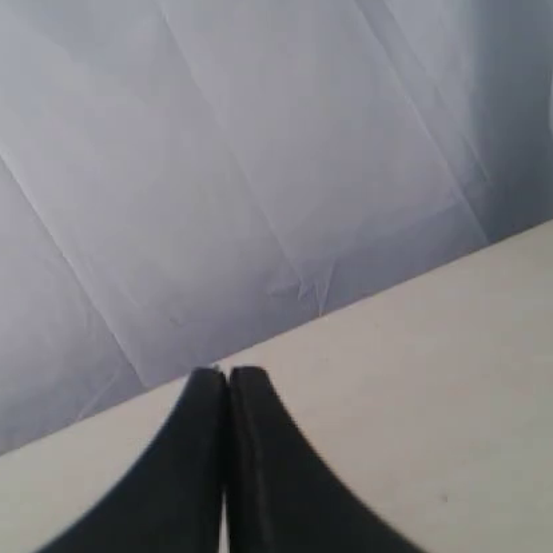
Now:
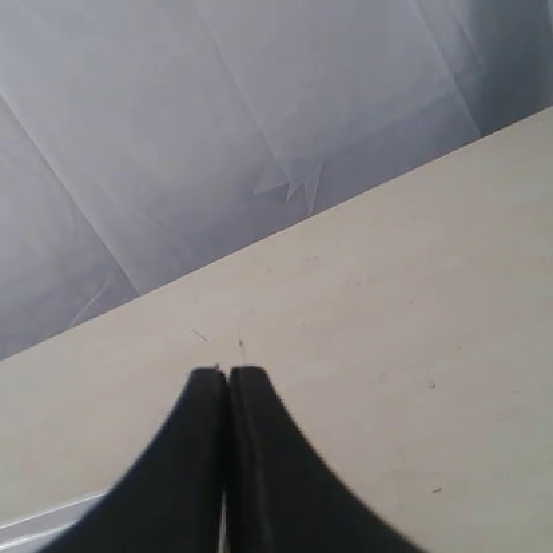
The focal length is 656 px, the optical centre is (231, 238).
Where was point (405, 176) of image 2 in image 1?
[414, 284]
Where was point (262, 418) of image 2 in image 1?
on the gripper
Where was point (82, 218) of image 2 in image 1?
[95, 312]
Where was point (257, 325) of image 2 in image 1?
hidden
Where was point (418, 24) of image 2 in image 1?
[426, 138]
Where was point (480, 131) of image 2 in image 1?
[488, 239]
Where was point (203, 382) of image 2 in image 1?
on the gripper
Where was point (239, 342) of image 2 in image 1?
hidden
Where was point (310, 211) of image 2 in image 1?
[320, 312]
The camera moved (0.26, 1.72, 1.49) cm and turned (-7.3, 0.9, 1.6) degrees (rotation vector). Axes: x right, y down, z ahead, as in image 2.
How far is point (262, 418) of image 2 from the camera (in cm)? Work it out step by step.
Same point in image 1: it moves with the camera, so can't triangulate
Depth ~ 9.6 cm
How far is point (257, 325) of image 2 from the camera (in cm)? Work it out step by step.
Same point in image 1: hidden, so can't triangulate
Depth ~ 56.5 cm
